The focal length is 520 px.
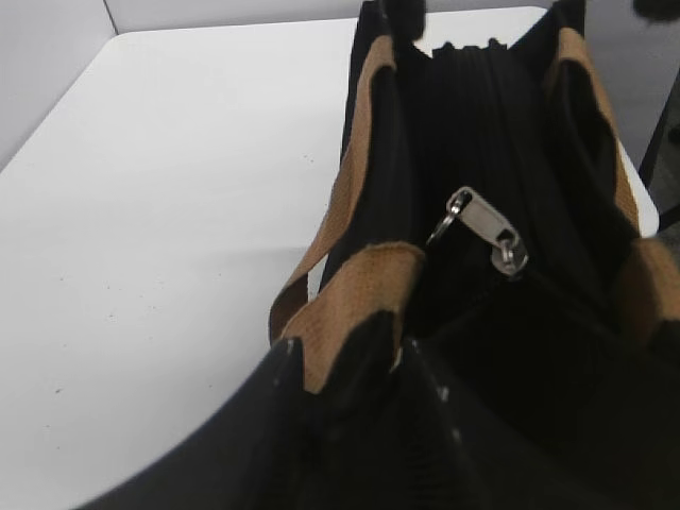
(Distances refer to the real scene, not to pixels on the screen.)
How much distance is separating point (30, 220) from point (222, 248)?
0.18 metres

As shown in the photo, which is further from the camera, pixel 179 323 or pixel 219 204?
pixel 219 204

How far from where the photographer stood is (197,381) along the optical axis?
308mm

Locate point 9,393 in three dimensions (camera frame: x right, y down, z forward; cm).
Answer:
(-20.1, 9.5, 32.0)

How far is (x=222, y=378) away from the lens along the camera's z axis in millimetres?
307

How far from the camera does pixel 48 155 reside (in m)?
0.52

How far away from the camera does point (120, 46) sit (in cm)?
70.4

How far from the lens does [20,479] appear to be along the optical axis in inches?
10.97

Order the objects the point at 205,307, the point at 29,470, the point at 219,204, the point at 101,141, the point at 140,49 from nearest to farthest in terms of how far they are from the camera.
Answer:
the point at 29,470 → the point at 205,307 → the point at 219,204 → the point at 101,141 → the point at 140,49

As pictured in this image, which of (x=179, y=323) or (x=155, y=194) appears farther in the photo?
(x=155, y=194)

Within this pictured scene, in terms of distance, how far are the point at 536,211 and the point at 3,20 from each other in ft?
1.92

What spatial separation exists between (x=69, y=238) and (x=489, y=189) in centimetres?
37.7

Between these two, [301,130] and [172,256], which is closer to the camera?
[172,256]

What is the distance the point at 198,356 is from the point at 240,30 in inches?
19.81

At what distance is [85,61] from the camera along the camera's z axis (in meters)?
0.66

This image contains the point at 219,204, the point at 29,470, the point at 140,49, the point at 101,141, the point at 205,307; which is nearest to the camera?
the point at 29,470

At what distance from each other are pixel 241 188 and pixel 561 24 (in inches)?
11.12

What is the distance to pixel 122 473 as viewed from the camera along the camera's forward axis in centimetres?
27.4

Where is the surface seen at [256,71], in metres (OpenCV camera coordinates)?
(-0.095, -0.188, 0.594)

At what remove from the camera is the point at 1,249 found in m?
0.42

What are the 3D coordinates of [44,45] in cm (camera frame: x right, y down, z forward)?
(-32.8, -21.3, 58.4)

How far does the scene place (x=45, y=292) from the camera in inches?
14.98

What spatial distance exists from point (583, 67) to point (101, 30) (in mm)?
668
